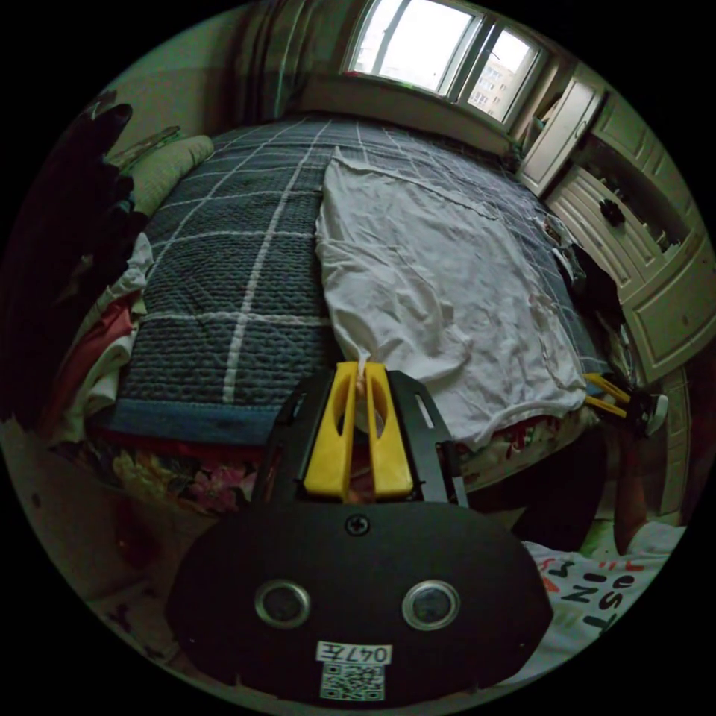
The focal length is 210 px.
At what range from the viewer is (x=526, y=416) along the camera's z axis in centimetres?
26.0

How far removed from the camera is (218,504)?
0.552 ft

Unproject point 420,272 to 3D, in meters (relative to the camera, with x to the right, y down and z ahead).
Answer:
(0.094, -0.145, 0.307)

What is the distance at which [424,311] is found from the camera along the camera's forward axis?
0.275 metres

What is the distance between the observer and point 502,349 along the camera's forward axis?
11.76 inches

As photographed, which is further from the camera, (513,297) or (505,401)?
(513,297)

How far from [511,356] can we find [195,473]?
1.522 ft

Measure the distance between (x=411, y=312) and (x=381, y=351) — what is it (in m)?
0.076

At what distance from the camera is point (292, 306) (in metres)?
0.249

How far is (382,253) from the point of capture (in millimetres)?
304

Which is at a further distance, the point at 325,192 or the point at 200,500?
the point at 325,192

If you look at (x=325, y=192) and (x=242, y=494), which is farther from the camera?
(x=325, y=192)

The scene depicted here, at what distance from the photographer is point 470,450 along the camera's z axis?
23.2cm

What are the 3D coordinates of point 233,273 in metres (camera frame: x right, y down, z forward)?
(-0.179, -0.128, 0.247)

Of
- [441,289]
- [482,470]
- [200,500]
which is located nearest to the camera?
[200,500]

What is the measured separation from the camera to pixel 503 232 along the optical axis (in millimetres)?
510

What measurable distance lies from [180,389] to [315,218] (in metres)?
0.353

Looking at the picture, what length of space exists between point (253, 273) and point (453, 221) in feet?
1.558

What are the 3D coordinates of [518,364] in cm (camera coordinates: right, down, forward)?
(26.8, -0.1, 29.9)

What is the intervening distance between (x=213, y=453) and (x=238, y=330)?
137 millimetres

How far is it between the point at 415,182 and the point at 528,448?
2.387 ft

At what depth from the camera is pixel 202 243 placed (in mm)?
257

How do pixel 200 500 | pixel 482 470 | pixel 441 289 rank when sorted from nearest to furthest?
pixel 200 500 < pixel 482 470 < pixel 441 289
